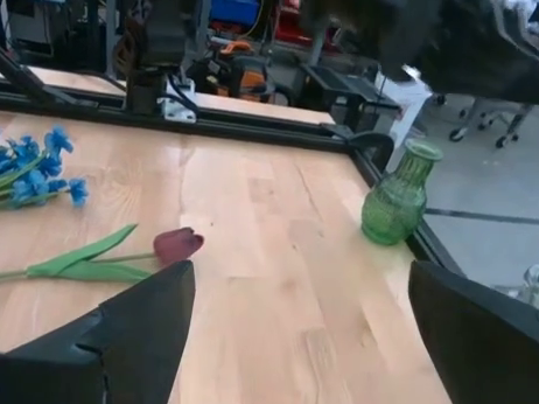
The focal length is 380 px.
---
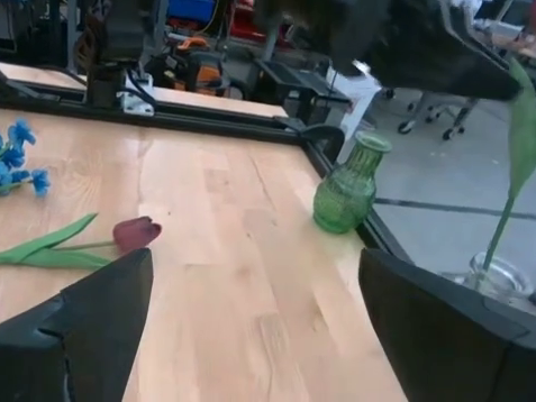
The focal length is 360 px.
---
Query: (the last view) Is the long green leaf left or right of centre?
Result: left
